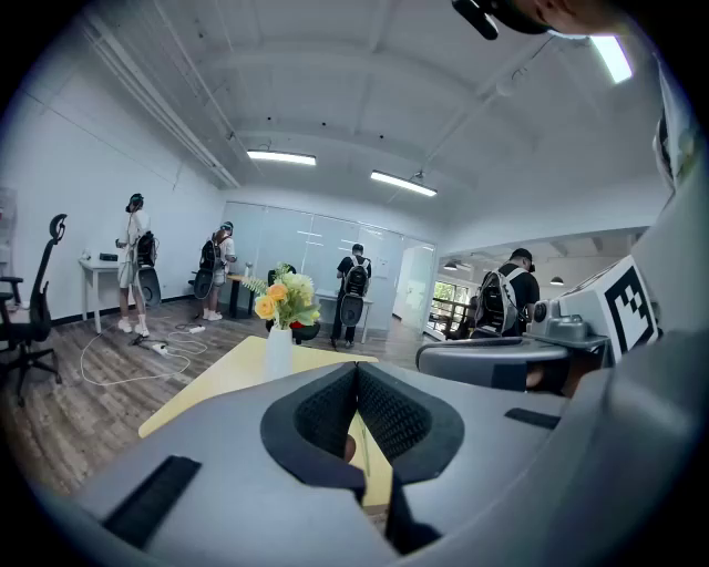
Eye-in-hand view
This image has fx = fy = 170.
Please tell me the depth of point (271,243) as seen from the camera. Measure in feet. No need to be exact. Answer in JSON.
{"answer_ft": 12}
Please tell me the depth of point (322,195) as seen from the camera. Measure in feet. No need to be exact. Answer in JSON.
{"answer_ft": 13}
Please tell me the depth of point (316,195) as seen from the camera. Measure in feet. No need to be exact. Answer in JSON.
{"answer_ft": 13}
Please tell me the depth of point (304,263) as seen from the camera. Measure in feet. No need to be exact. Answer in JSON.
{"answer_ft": 12}
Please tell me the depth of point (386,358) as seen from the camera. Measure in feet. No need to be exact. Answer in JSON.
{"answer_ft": 8}
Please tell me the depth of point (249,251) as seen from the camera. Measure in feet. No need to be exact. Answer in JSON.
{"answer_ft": 12}
